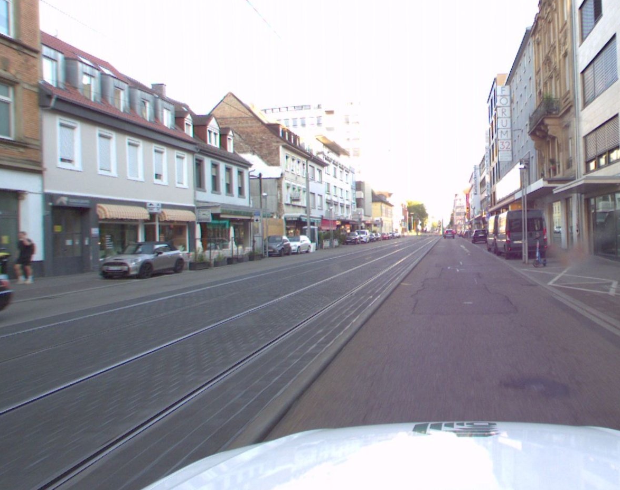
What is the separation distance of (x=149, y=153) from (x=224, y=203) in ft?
31.3

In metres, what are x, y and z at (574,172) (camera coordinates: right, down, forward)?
(13.59, -3.68, 23.94)

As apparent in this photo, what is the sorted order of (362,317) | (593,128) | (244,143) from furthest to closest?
(244,143) > (593,128) > (362,317)

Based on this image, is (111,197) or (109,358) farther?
(111,197)

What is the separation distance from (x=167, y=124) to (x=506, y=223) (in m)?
22.1

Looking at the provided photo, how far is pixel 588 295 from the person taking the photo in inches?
400

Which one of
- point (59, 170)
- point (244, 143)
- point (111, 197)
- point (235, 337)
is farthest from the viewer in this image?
point (244, 143)

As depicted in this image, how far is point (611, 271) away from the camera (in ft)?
48.6

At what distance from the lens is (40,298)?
692 inches

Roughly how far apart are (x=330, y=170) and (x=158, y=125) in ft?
140

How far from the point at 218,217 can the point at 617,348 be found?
34.9 meters

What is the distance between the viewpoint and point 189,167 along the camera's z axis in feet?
117

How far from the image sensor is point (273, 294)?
12.9 metres

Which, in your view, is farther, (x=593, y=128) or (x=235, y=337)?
(x=593, y=128)

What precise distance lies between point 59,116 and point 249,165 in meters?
20.0

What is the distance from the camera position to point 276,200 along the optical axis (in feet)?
174

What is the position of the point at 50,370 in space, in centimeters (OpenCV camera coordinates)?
(-269, 135, 665)

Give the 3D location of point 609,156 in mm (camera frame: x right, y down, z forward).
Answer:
(12558, -3720, 19188)

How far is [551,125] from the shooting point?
1056 inches

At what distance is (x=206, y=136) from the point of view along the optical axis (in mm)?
39982

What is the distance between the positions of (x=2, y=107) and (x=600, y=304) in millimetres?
22386

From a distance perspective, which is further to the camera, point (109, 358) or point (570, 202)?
point (570, 202)

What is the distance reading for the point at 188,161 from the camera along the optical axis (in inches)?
1399
